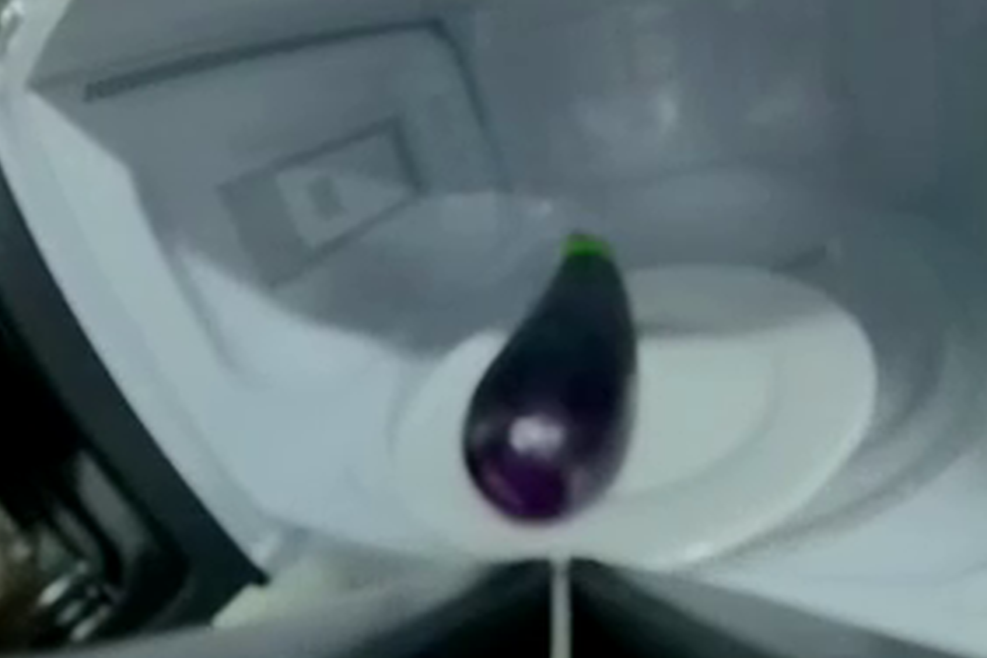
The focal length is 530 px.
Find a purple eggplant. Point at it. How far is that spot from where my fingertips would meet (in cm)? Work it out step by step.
Where the fingertips would meet: pixel (523, 555), depth: about 10.7 cm
Purple eggplant: pixel (558, 390), depth: about 12.6 cm
Forward = object depth - fingertip depth = 12.6 - 10.7 = 1.9 cm
Right of the fingertips: about 0.7 cm
Down from the fingertips: about -3.3 cm
Total distance = sqrt(forward^2 + right^2 + down^2) = sqrt(1.9^2 + 0.7^2 + (-3.3)^2) = 3.9 cm
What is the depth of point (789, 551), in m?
0.116
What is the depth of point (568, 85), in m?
0.315
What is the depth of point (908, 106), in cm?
21.6
